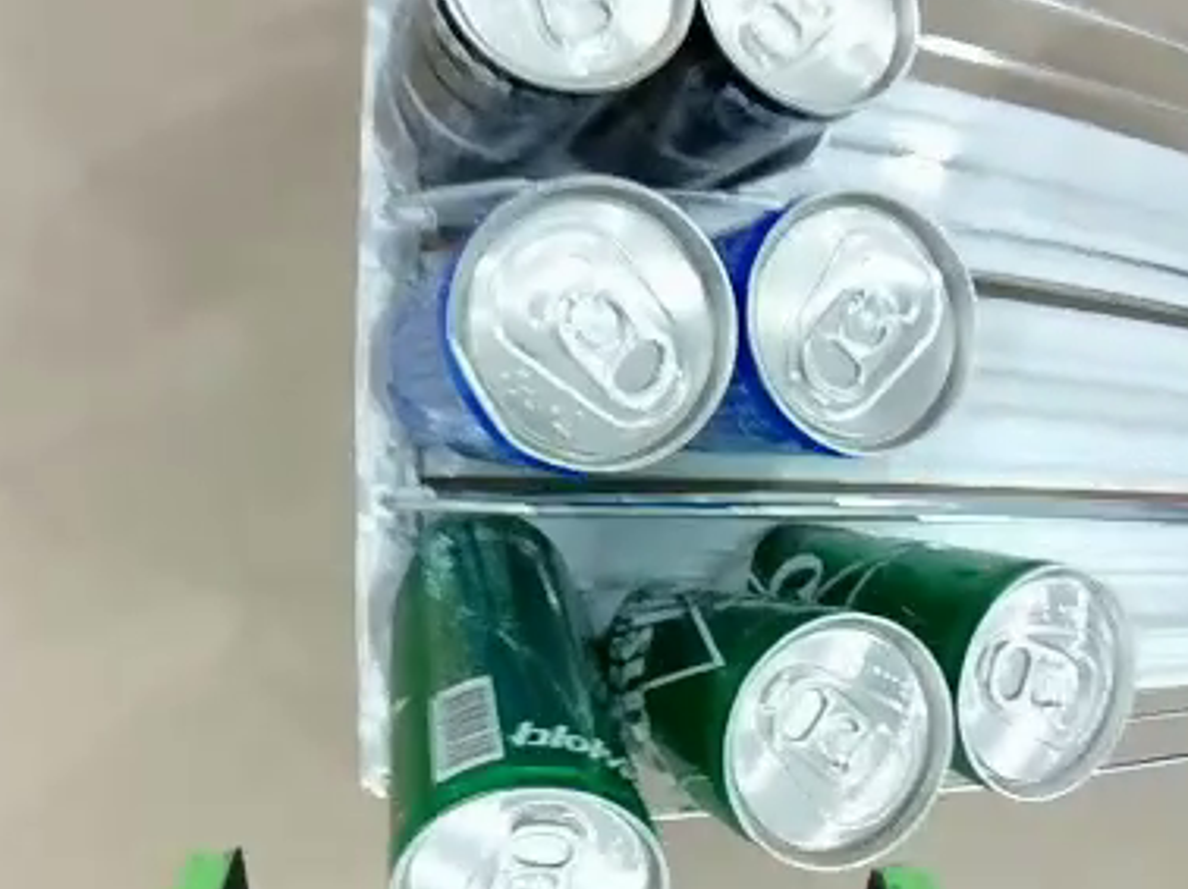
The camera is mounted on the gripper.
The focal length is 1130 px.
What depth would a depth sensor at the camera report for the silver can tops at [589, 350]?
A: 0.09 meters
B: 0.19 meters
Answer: B
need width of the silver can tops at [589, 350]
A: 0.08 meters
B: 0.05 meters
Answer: B
